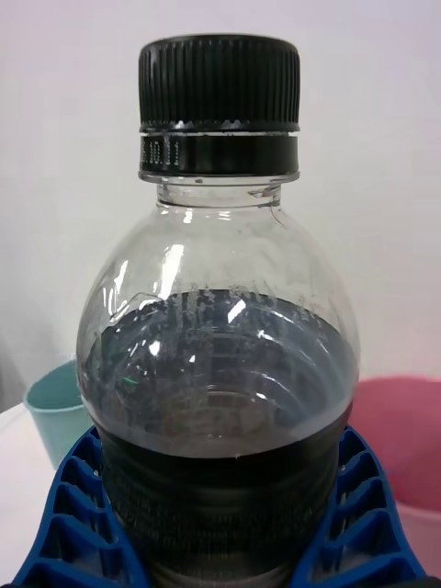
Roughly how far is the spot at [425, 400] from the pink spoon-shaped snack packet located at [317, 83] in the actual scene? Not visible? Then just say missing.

missing

